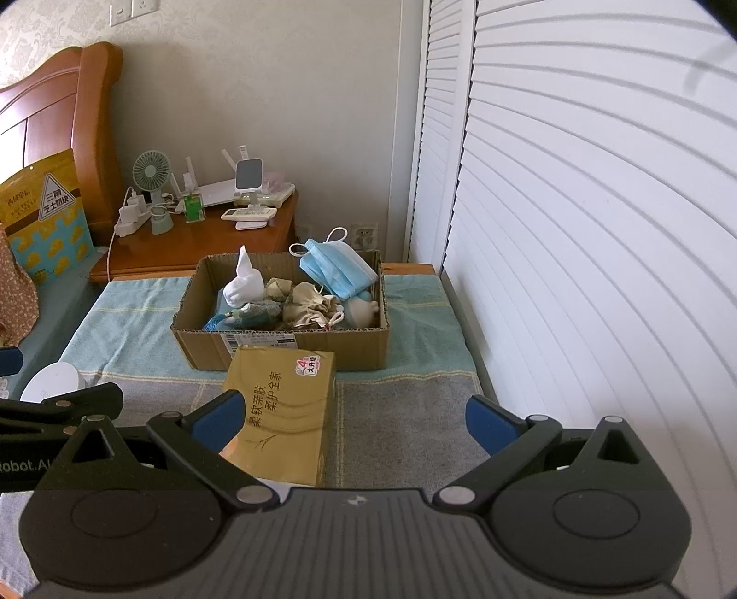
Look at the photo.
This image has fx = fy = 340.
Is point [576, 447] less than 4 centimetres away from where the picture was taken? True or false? false
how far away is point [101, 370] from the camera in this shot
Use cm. 35.2 centimetres
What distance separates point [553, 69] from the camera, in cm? 19.0 centimetres
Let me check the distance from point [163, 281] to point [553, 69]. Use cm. 58.0 centimetres
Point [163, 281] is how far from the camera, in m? 0.492 metres
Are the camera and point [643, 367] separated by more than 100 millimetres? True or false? true
